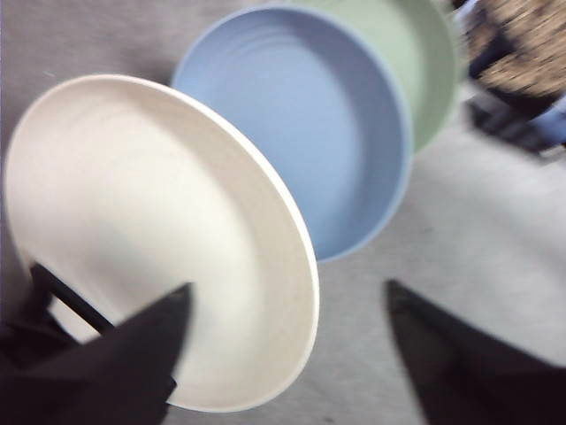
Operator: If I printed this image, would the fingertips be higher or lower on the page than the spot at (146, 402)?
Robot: Higher.
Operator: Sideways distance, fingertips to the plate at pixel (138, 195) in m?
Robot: Left 0.091 m.
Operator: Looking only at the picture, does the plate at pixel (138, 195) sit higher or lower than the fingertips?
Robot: Higher.
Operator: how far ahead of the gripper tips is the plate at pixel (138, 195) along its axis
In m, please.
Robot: 0.122 m.
